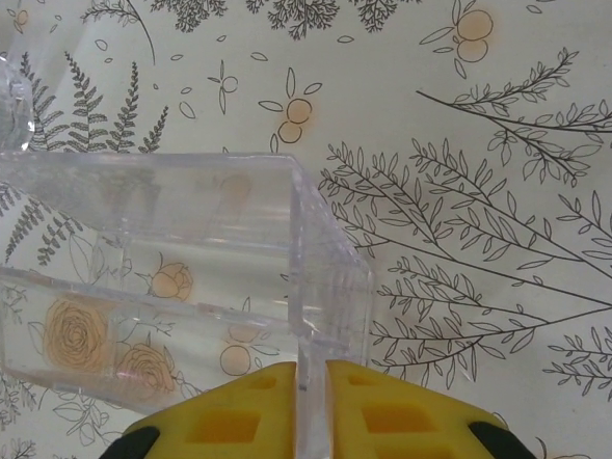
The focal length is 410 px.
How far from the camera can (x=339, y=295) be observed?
13.1 cm

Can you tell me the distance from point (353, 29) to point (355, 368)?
11.0 cm

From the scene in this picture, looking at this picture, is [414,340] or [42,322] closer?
[414,340]

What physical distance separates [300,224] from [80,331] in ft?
0.375

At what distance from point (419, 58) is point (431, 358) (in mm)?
94

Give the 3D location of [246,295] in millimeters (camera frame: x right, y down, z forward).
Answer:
(-21, 24, 147)

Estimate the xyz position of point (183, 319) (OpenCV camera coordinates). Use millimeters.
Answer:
(-47, 35, 156)

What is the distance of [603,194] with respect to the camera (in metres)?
0.109

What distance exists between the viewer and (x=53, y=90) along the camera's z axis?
0.621ft

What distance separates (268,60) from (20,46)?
142 mm

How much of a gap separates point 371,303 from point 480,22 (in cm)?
9.3

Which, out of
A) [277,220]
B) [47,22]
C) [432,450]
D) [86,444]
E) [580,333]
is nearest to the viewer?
[432,450]

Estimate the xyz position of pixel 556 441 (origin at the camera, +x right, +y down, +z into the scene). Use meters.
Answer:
(0.069, 0.058, 0.110)

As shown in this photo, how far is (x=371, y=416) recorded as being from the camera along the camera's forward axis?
0.233 ft

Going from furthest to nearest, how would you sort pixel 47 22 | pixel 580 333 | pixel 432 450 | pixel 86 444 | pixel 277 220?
pixel 47 22 > pixel 86 444 > pixel 277 220 > pixel 580 333 > pixel 432 450

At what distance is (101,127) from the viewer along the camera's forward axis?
0.581ft

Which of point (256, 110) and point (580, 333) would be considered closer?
point (580, 333)

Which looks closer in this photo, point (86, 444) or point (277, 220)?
point (277, 220)

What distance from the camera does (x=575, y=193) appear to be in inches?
4.37

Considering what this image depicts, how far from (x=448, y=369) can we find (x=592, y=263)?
50mm

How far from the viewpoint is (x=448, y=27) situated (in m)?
0.126

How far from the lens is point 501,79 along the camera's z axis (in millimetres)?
120

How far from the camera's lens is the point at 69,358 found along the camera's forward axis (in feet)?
0.582
